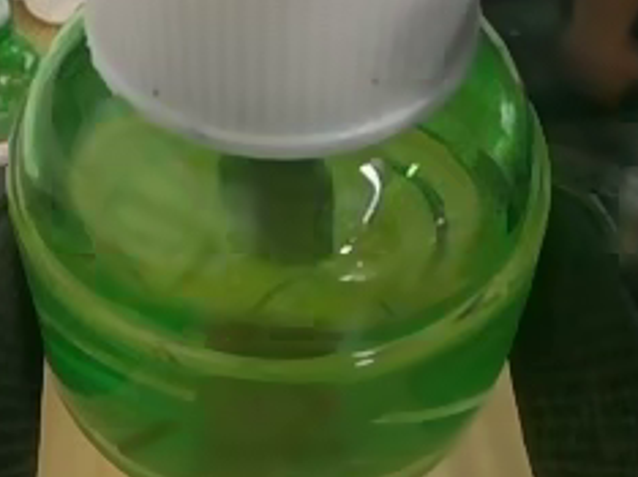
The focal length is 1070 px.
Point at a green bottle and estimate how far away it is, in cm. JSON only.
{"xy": [276, 339], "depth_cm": 7.1}
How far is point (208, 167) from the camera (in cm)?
6.9
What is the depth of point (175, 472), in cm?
8.1
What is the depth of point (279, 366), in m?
0.071
